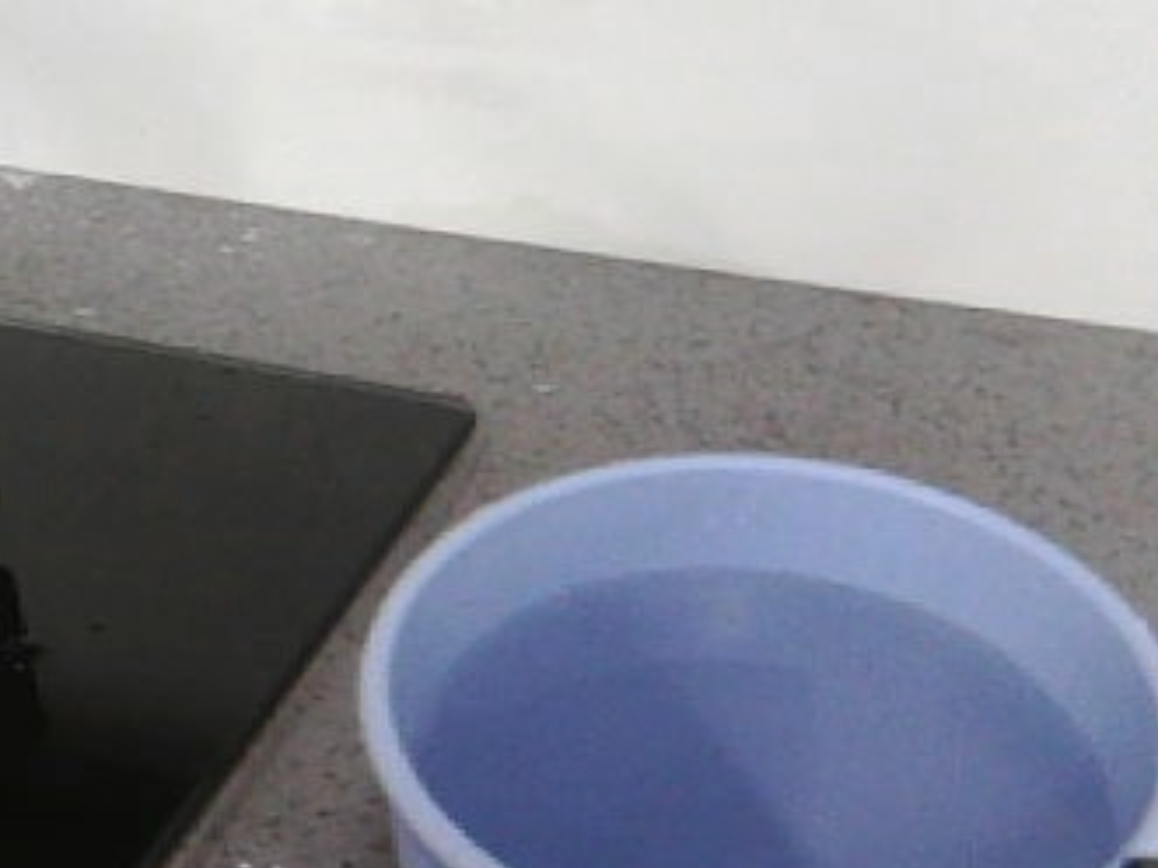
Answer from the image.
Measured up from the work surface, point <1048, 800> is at 9 centimetres.
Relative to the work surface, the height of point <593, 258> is 0 centimetres.
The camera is 22 centimetres above the work surface.
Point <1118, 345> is 0 centimetres above the work surface.
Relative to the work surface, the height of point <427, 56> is 5 centimetres.
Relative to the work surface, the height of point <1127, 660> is 10 centimetres.
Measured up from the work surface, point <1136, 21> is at 8 centimetres.
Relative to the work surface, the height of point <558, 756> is 7 centimetres.
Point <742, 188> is 3 centimetres above the work surface.
